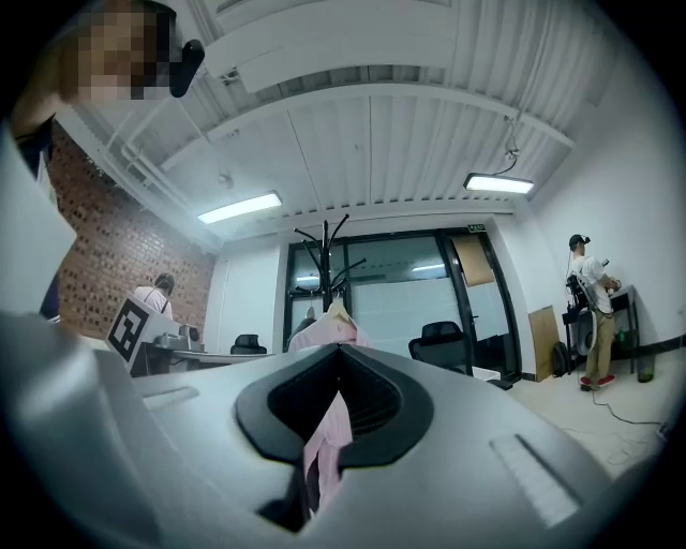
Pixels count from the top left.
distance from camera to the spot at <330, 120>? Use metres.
1.190m

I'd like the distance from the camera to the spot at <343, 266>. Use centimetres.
252.0cm

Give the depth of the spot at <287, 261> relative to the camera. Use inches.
101.8in

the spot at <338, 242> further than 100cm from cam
yes

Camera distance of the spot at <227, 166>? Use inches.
57.1in

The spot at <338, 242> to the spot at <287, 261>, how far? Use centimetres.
88.9cm

